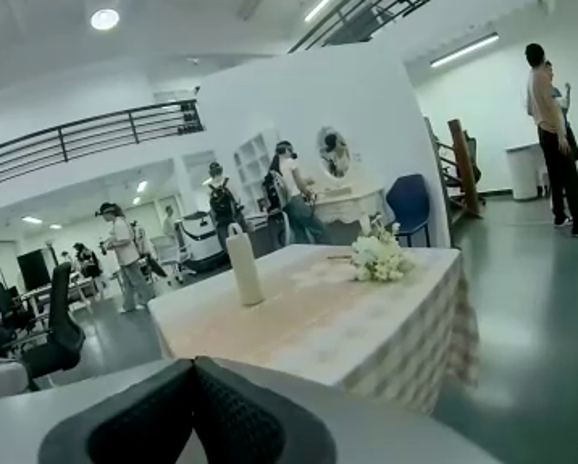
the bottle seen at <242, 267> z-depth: 2 feet
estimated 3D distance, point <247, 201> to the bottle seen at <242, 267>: 12 feet
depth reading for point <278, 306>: 2 feet
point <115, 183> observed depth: 14 feet
